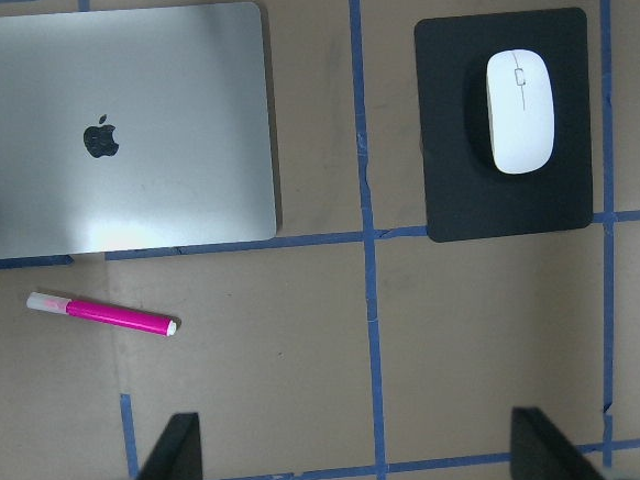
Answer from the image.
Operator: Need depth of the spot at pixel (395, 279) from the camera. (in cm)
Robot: 50.0 centimetres
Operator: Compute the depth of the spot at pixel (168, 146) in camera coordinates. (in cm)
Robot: 46.9 centimetres
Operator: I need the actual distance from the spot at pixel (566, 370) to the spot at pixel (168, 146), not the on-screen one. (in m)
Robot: 0.453 metres
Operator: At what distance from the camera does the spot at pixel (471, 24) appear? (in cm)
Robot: 47.4 centimetres
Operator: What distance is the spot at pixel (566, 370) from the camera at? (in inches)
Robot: 20.5 inches
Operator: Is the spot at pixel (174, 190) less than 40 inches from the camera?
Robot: yes
